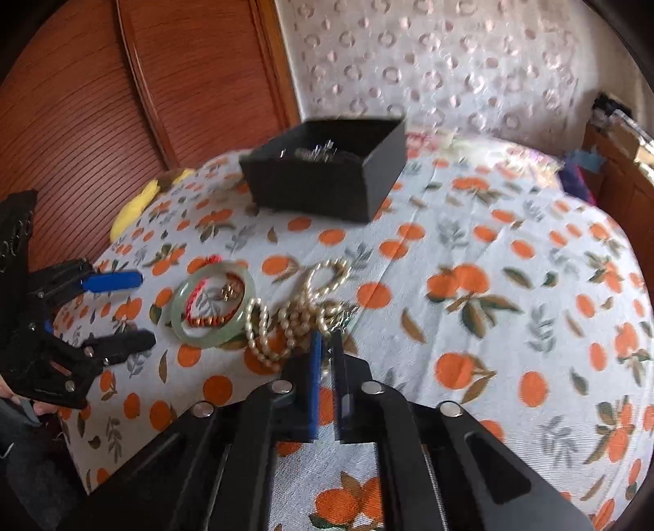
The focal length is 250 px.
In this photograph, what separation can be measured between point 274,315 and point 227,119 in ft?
3.619

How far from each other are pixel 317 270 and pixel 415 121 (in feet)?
6.750

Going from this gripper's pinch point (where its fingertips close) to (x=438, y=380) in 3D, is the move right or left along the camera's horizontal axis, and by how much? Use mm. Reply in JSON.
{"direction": "right", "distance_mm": 56}

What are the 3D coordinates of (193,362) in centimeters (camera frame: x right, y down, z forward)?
(-8.6, 5.7, 14.2)

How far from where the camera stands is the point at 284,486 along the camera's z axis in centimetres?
8.7

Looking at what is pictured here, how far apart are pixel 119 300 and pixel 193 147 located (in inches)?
33.93

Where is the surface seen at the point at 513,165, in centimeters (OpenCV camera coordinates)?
(76.3, -44.7, 73.7)

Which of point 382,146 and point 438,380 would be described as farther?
point 382,146

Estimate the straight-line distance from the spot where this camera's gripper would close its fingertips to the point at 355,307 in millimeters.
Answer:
31

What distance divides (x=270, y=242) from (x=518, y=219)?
222 mm

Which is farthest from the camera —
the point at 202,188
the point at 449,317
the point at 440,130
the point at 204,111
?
the point at 440,130

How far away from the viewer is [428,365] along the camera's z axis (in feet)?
0.383

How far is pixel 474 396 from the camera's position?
0.326 feet

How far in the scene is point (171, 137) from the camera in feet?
2.300

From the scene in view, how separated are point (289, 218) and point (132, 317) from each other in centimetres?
17.6

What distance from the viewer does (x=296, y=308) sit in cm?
15.0

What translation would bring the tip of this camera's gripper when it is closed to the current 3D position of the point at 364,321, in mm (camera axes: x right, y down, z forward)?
(21, -10, 13)

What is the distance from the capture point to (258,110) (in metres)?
1.025

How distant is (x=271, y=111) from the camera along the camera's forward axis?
3.619 feet

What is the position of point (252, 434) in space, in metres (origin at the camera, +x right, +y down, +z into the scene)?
(-0.020, 0.043, 0.056)

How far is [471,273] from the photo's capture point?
149 mm

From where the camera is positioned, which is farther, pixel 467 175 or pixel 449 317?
pixel 467 175

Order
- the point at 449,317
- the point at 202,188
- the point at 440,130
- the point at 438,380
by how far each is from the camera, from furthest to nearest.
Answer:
1. the point at 440,130
2. the point at 202,188
3. the point at 449,317
4. the point at 438,380

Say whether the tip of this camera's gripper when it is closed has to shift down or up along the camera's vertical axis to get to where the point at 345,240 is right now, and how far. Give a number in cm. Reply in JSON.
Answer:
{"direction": "up", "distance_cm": 6.3}

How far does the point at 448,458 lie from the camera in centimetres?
5.0

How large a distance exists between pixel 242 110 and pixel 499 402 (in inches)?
50.54

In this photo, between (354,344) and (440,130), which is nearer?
(354,344)
